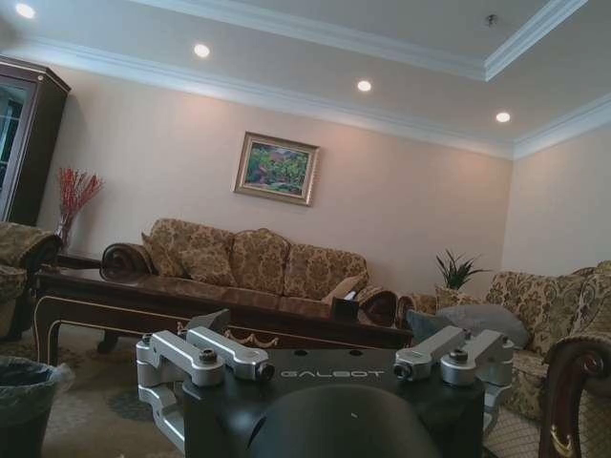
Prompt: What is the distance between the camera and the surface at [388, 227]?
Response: 403.5 cm.

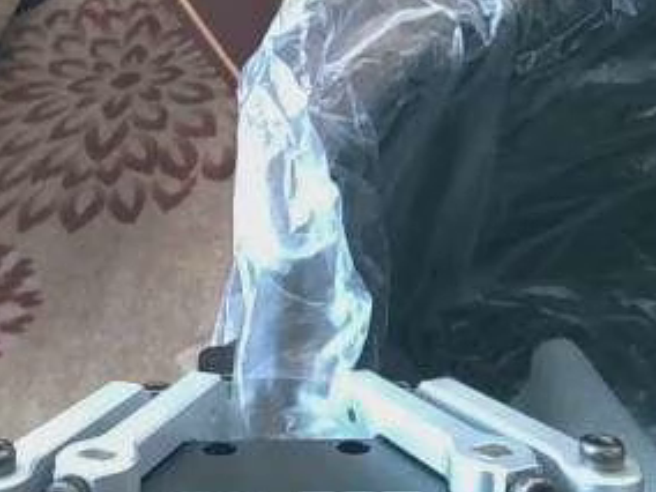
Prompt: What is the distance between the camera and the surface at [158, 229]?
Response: 98.9 cm.

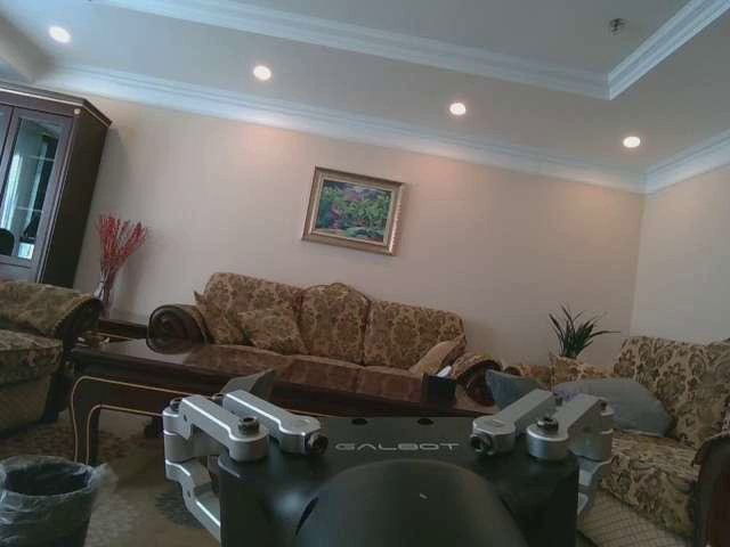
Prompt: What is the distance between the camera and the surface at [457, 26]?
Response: 277.6 cm.

